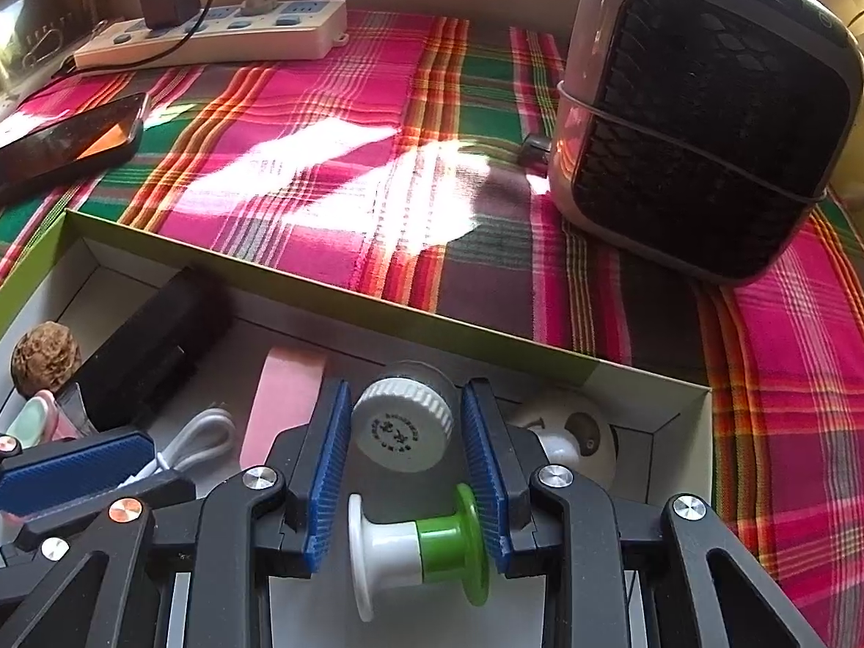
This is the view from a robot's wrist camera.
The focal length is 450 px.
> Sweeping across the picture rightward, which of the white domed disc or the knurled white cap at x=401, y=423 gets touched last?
the white domed disc
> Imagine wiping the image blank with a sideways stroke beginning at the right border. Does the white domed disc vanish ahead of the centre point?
yes
